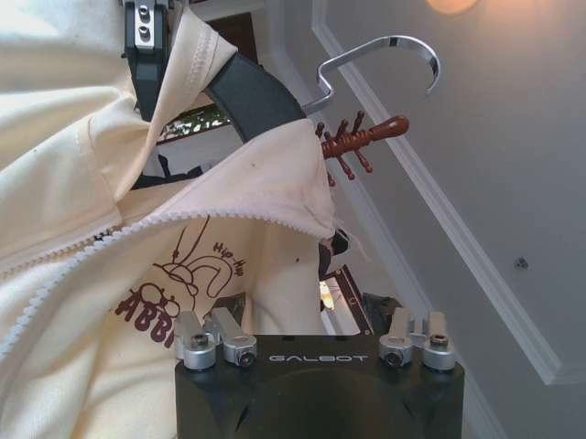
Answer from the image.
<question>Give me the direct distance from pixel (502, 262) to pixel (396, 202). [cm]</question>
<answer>117.7 cm.</answer>
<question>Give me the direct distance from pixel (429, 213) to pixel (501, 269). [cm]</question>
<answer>69.6 cm.</answer>
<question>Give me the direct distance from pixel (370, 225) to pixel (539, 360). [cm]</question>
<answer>200.5 cm.</answer>
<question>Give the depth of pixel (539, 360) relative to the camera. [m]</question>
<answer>2.398 m.</answer>
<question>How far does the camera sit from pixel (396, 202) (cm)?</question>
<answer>351.4 cm.</answer>
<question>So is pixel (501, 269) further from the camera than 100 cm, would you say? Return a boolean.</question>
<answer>True</answer>
